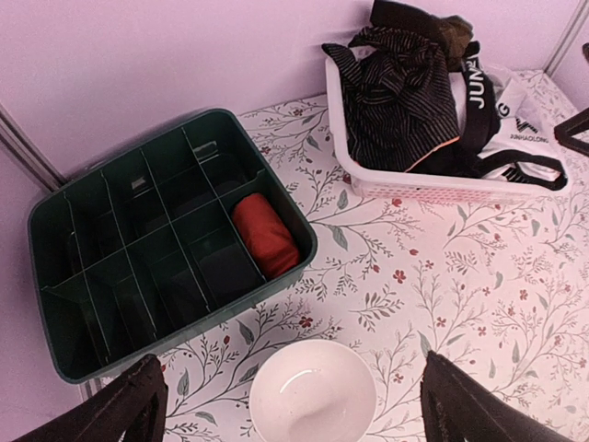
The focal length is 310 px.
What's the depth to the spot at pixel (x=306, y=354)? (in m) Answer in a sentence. The range from the camera to the spot at pixel (x=306, y=354) is 0.282 metres.
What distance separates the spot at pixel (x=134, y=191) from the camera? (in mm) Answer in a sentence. The distance between the lens and the spot at pixel (x=134, y=191) is 401 millimetres.
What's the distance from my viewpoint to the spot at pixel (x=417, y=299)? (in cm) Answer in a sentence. The depth of the spot at pixel (x=417, y=299) is 35.4 centimetres.
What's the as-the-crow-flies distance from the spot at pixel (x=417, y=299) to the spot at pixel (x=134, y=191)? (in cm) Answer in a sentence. A string stretched from the spot at pixel (x=417, y=299) to the spot at pixel (x=134, y=191) would measure 39.9 centimetres.
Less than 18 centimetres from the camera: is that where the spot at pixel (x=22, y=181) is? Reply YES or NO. NO.
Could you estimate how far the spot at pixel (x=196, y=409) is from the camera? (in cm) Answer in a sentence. The camera sees the spot at pixel (x=196, y=409) at a depth of 29.5 centimetres.
